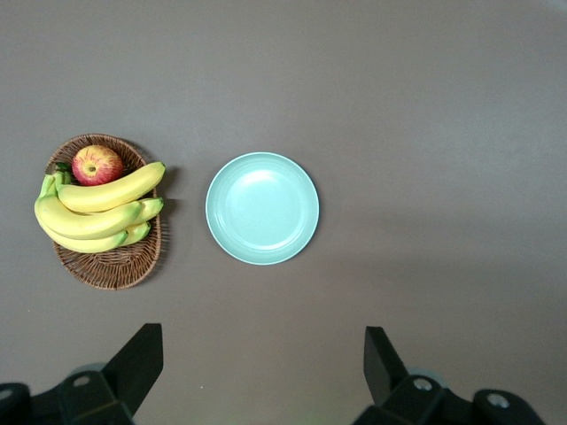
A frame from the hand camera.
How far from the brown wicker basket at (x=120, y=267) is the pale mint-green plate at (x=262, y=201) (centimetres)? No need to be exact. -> 30 cm.
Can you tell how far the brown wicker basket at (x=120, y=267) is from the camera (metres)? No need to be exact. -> 0.64 m.
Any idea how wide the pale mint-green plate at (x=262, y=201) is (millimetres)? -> 198 mm.
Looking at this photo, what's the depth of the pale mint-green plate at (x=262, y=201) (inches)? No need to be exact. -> 24 in.
